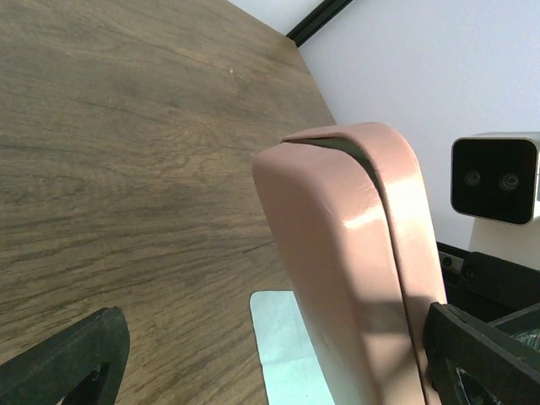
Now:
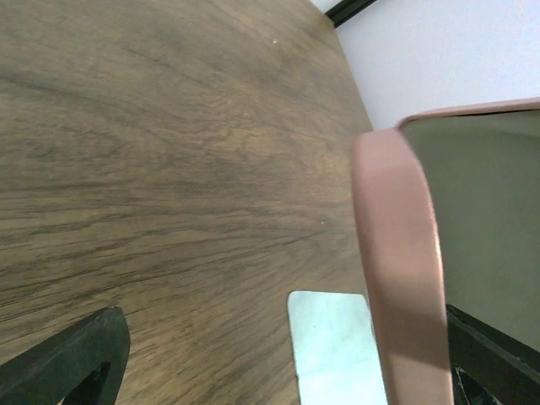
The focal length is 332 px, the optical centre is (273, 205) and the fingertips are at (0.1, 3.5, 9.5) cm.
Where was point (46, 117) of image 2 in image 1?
[19, 169]
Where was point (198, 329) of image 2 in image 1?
[161, 328]
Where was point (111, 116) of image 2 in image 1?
[75, 160]
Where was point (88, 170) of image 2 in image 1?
[57, 207]
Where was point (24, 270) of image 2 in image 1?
[8, 290]
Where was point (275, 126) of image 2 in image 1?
[233, 148]
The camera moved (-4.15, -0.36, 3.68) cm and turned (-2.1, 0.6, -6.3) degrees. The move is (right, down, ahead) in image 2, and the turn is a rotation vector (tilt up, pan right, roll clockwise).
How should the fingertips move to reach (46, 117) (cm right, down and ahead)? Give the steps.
Same point in image 1: (19, 169)
Lens distortion: small
With the camera's turn undone = (19, 169) rotated by (2.1, -0.6, 6.3) degrees = (18, 128)
Parallax in x = 18 - 46 = -28 px
Pixels from centre = 18 - 273 = -255 px
Depth = (focal length * move right - pixels from centre * move ahead) / parallax = (332 * (-4.15) - (-255) * 3.68) / (-28) = (-1377.8 - (-938.4)) / (-28) = -439.4 / (-28) = 15.7 cm
Right of the camera ≈ -10.9 cm
Down from the camera ≈ -4.3 cm
Offset = (right, down, depth) - fingertips = (-10.9, -4.3, 15.7) - (0.1, 3.5, 9.5) = (-11.0, -7.8, 6.2) cm
If I closed now, would that point be between the fingertips? no
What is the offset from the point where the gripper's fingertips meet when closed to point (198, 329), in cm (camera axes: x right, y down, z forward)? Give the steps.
Same point in image 1: (161, 328)
Lens distortion: small
With the camera's turn undone = (161, 328) rotated by (2.1, -0.6, 6.3) degrees = (146, 302)
Parallax in x = 146 - 198 = -52 px
Pixels from centre = 146 - 273 = -127 px
Depth = (focal length * move right - pixels from centre * move ahead) / parallax = (332 * (-4.15) - (-127) * 3.68) / (-52) = (-1377.8 - (-467.36)) / (-52) = -910.44 / (-52) = 17.5 cm
Right of the camera = (x - centre x) * depth / focal length = (198 - 273) * 17.5 / 332 = -4.0 cm
Down from the camera = (y - centre y) * depth / focal length = (329 - 205) * 17.5 / 332 = 6.5 cm
Offset = (right, down, depth) - fingertips = (-4.0, 6.5, 17.5) - (0.1, 3.5, 9.5) = (-4.1, 3.0, 8.0) cm
If I closed now, would that point be between the fingertips? no
